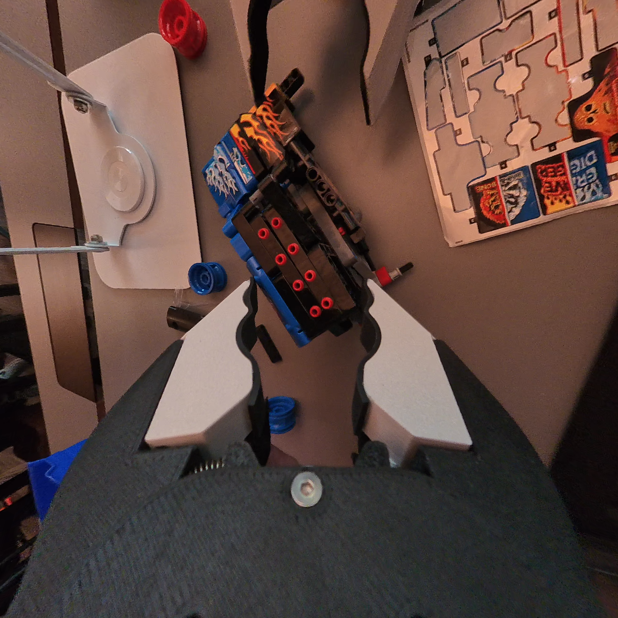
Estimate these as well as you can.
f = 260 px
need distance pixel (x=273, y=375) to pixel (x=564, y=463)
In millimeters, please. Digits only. 226
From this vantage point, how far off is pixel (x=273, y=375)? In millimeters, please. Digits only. 260
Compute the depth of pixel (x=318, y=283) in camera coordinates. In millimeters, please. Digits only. 129
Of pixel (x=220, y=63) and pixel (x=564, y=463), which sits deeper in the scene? pixel (x=220, y=63)
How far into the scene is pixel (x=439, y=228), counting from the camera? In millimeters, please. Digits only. 181
